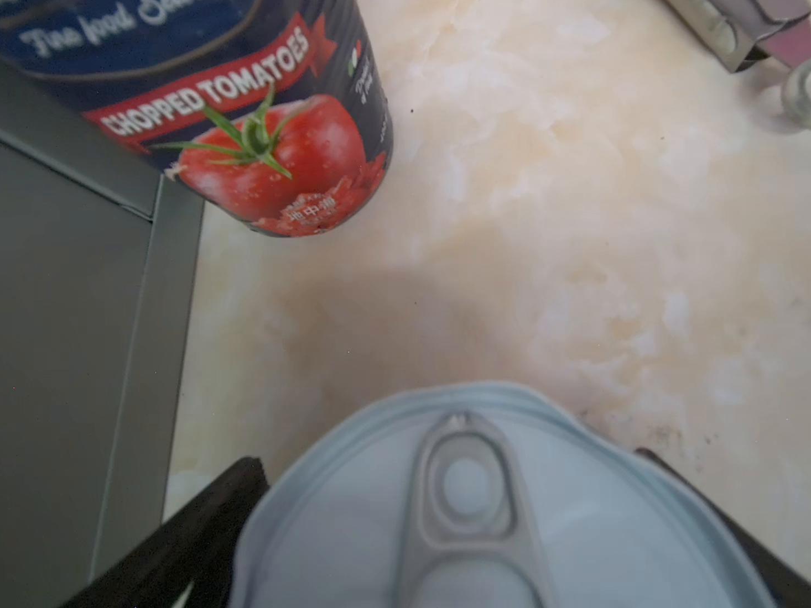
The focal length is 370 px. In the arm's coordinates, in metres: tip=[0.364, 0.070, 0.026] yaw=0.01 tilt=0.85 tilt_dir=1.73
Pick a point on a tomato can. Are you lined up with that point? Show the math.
Tomato can: pixel (206, 50)
Spot straight below the gripper: (448, 464)
Offset right in the image ~ -0.035 m
Offset up in the image ~ 0.073 m
Image right, in the arm's axes = (cos(yaw), sin(yaw)) = (cos(0.01), sin(0.01)) = (1.000, 0.010)
Image up, in the arm's axes = (-sin(yaw), cos(yaw)) = (-0.010, 1.000)
Move = offset right * image right + offset up * image up = -0.035 * (1.000, 0.010) + 0.073 * (-0.010, 1.000) = (-0.036, 0.073) m
New position = tip + move = (0.364, 0.070) + (-0.036, 0.073) = (0.328, 0.143) m
Length of the move = sqrt((-0.036)**2 + 0.073**2) = 0.081 m
Lined up (within 0.02 m)? 0.081 >= 0.02, so no
